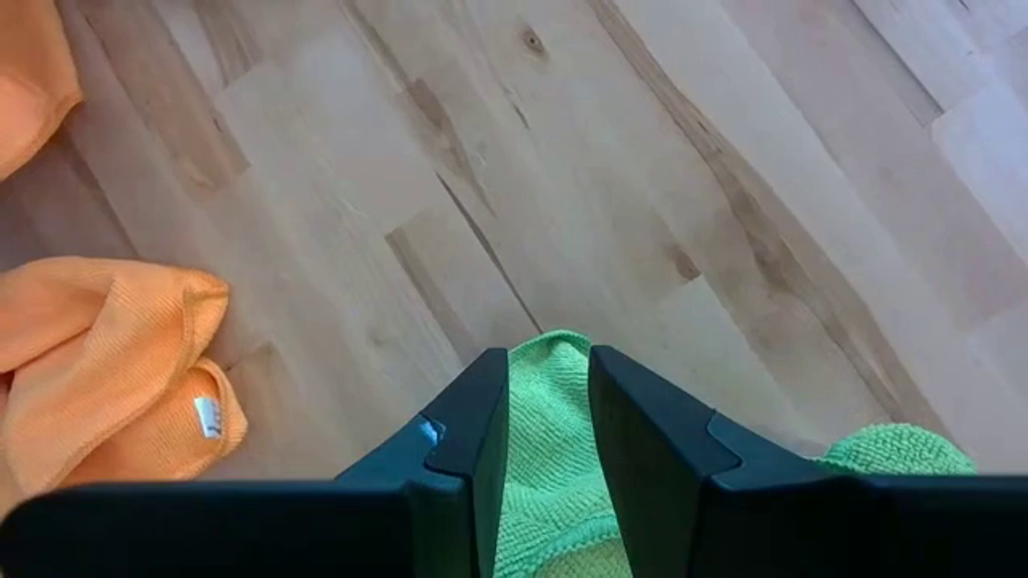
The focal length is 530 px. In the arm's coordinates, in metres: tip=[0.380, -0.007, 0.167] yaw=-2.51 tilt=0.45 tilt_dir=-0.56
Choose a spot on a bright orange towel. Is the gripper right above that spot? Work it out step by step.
Bright orange towel: at (108, 321)
Going straight down, the gripper lands at: (588, 340)
Gap right in the picture ≈ -0.239 m
Gap up in the picture ≈ 0.009 m
Picture right, in the arm's axes = (cos(yaw), sin(yaw)) = (cos(-2.51), sin(-2.51)) = (-0.807, -0.590)
Picture up, in the arm's axes = (-sin(yaw), cos(yaw)) = (0.590, -0.807)
Move = gap right * picture right + gap up * picture up = -0.239 * (-0.807, -0.590) + 0.009 * (0.590, -0.807) = (0.198, 0.134) m
Goal = tip + move = (0.380, -0.007) + (0.198, 0.134) = (0.578, 0.127) m
Length of the move = sqrt(0.198^2 + 0.134^2) = 0.239 m
Lined up (within 0.02 m)? 0.239 >= 0.02, so no
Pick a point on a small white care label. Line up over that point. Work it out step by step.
Small white care label: at (209, 410)
Going straight down, the gripper lands at: (588, 340)
Gap right in the picture ≈ -0.195 m
Gap up in the picture ≈ -0.037 m
Picture right, in the arm's axes = (cos(yaw), sin(yaw)) = (cos(-2.51), sin(-2.51)) = (-0.807, -0.590)
Picture up, in the arm's axes = (-sin(yaw), cos(yaw)) = (0.590, -0.807)
Move = gap right * picture right + gap up * picture up = -0.195 * (-0.807, -0.590) + (-0.037) * (0.590, -0.807) = (0.136, 0.145) m
Goal = tip + move = (0.380, -0.007) + (0.136, 0.145) = (0.516, 0.138) m
Length of the move = sqrt(0.136^2 + 0.145^2) = 0.199 m
Lined up already (within 0.02 m)? 0.199 >= 0.02, so no
